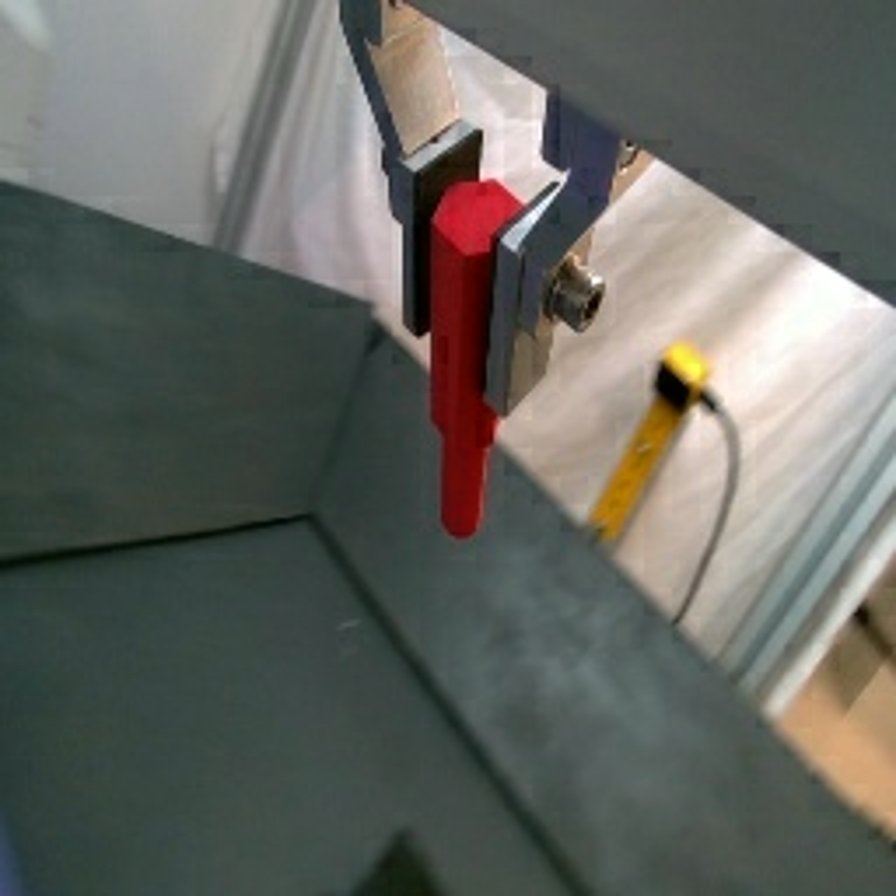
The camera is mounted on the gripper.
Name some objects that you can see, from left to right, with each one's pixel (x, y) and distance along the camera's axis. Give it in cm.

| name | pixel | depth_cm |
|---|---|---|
| gray bin | [246, 649] | 44.5 |
| yellow emergency stop device | [684, 376] | 53.9 |

